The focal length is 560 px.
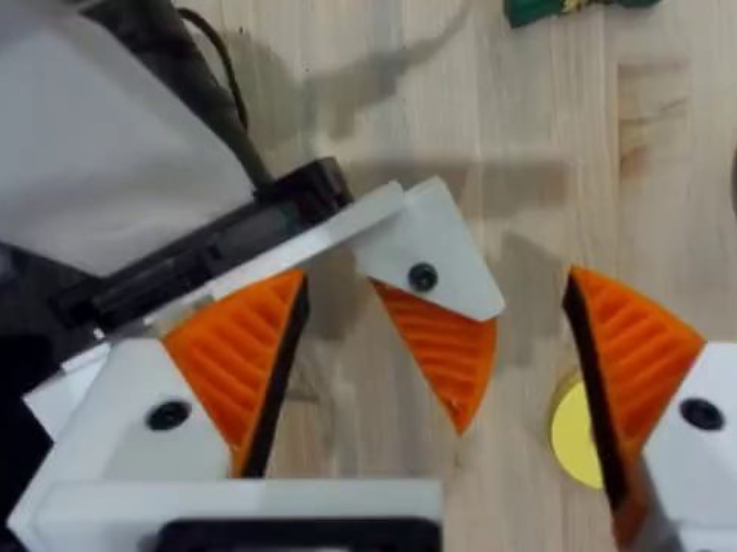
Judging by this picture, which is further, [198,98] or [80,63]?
[198,98]

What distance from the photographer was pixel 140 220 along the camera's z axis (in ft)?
0.563

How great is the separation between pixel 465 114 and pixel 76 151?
0.274 m

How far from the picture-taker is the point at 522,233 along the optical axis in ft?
1.232

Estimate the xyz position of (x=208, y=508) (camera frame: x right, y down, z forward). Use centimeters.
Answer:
(-2.7, 4.0, 9.9)

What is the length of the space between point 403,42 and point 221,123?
0.643 feet

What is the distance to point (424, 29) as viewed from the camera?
0.356 meters

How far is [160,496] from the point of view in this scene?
0.339 ft

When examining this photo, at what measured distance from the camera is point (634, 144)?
1.185 feet

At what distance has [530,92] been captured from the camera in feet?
1.177

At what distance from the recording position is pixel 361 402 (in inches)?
15.89

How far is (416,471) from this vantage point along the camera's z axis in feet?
1.346

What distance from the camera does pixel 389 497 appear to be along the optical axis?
97 mm

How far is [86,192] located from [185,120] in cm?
3.1

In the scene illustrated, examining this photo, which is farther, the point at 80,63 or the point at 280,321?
the point at 280,321

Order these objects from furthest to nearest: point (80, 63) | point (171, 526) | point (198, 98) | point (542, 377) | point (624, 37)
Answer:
point (542, 377) → point (624, 37) → point (198, 98) → point (80, 63) → point (171, 526)

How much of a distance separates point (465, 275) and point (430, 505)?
0.377ft

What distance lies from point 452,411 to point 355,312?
0.176 m

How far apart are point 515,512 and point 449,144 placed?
0.274 meters

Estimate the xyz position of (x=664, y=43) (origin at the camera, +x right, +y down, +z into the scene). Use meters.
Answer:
(0.193, -0.153, 0.349)

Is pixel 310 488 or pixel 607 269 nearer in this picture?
pixel 310 488

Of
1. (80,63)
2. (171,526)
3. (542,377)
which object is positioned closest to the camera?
(171,526)

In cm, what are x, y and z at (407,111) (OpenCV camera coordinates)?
(2.6, -10.8, 36.5)
